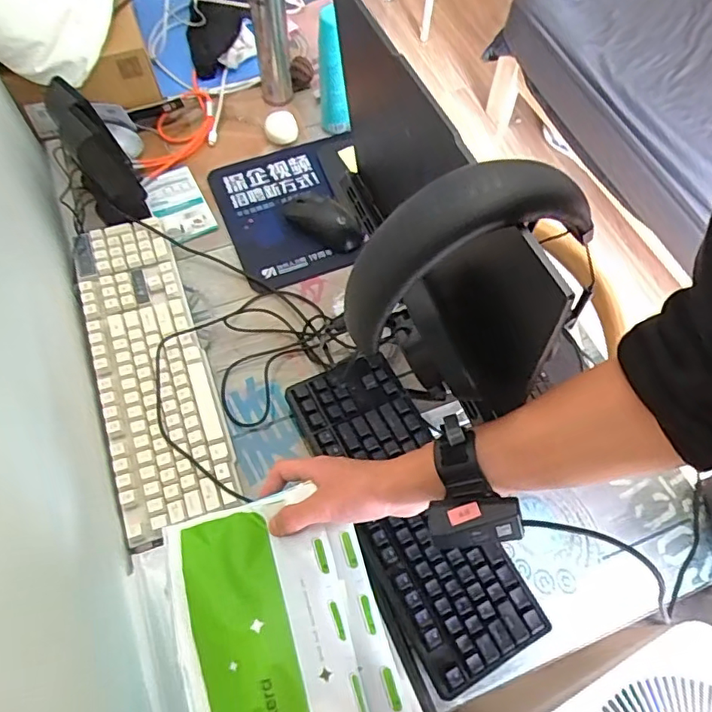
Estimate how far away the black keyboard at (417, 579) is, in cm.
61.1
